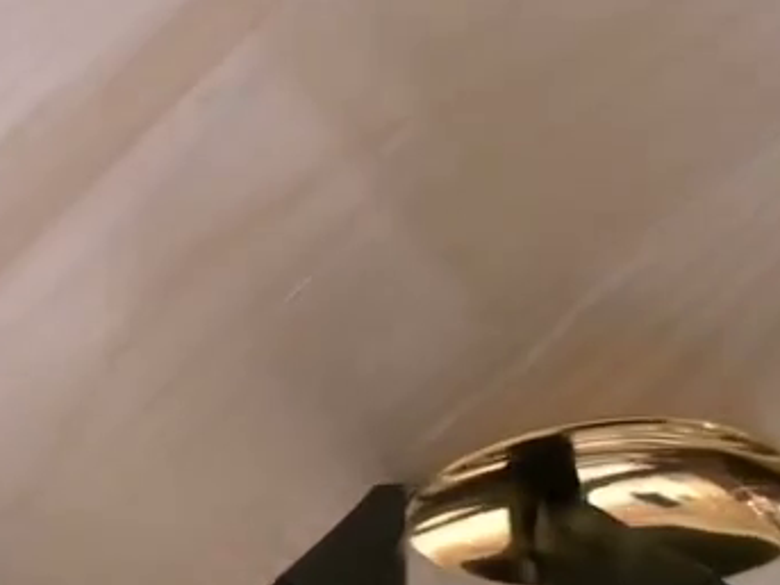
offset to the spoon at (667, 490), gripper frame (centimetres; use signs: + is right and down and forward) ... 2.6, -1.0, -0.8
